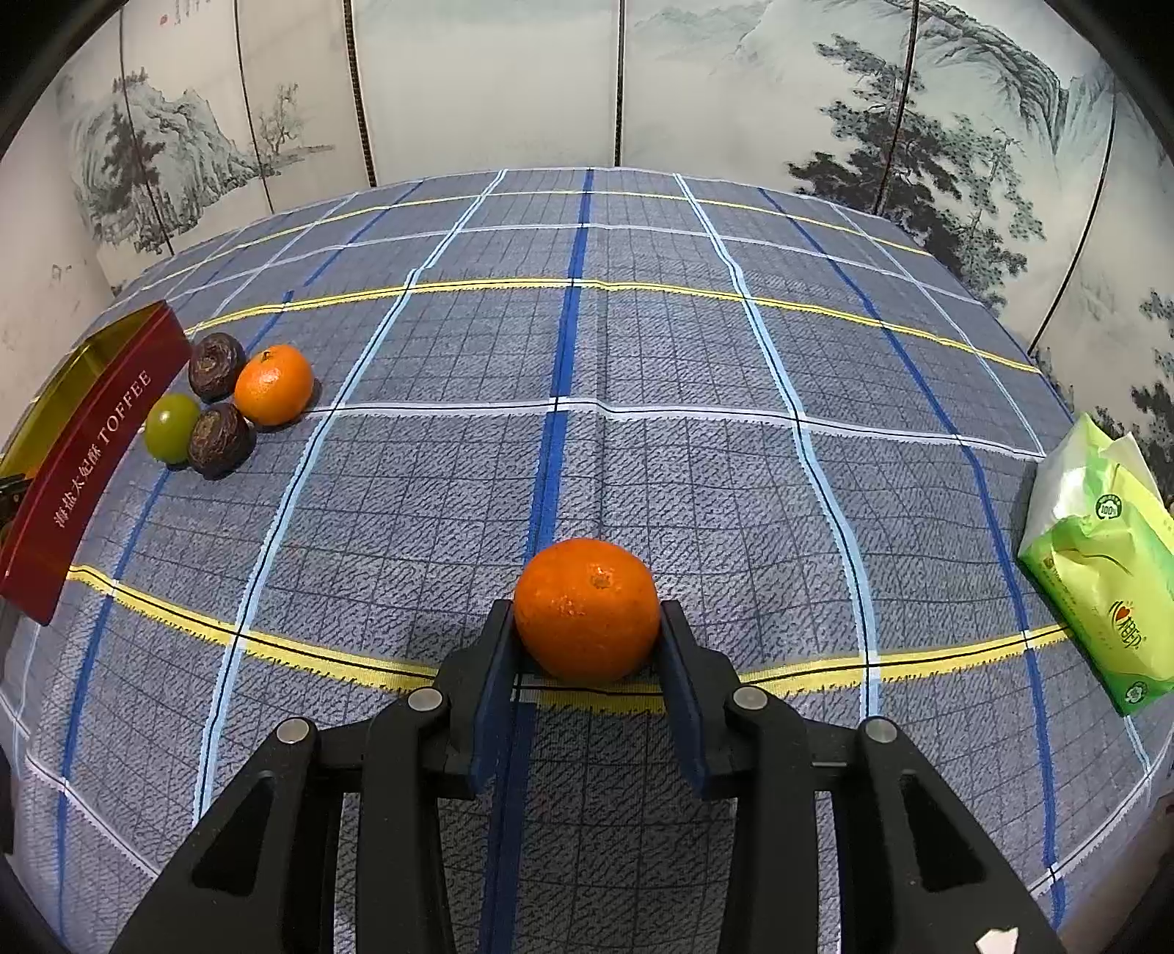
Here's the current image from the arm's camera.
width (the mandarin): 36 mm.
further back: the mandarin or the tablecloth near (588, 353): The tablecloth.
